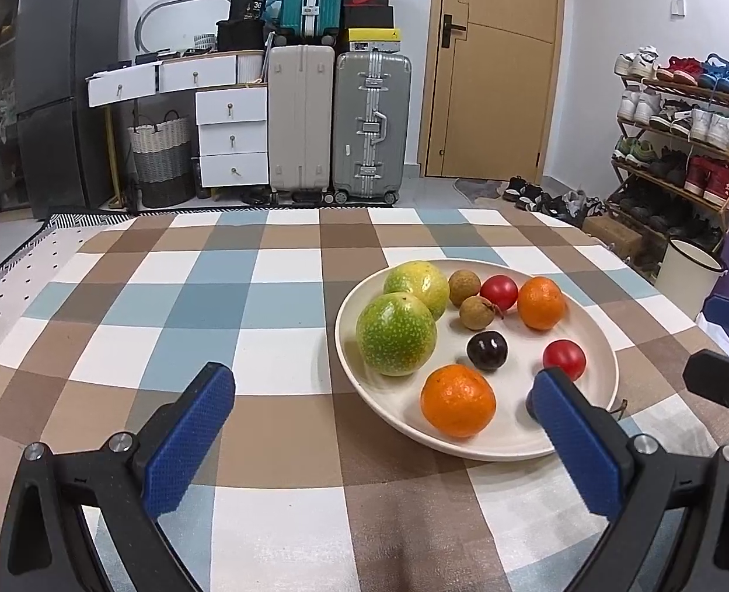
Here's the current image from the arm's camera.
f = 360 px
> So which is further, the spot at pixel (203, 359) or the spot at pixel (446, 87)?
The spot at pixel (446, 87)
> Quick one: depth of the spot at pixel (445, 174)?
83.9in
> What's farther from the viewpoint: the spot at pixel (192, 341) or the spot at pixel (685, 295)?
The spot at pixel (685, 295)
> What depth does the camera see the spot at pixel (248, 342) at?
9.8in
